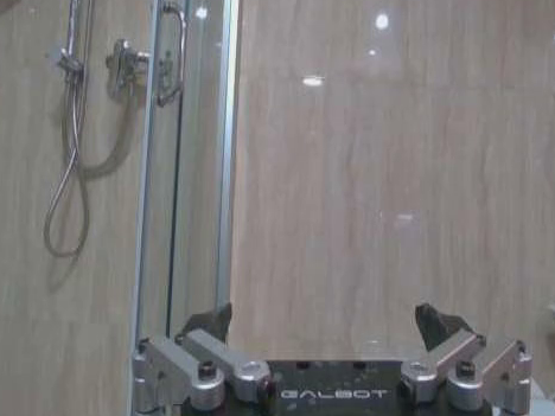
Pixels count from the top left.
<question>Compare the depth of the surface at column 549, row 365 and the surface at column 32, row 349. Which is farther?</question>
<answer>Between the surface at column 549, row 365 and the surface at column 32, row 349, the object deeper in the scene is the surface at column 32, row 349.</answer>
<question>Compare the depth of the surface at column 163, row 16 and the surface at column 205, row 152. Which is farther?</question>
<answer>Between the surface at column 163, row 16 and the surface at column 205, row 152, the object deeper in the scene is the surface at column 205, row 152.</answer>
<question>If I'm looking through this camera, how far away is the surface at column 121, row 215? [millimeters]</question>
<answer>The camera is separated from the surface at column 121, row 215 by 1120 millimetres.</answer>
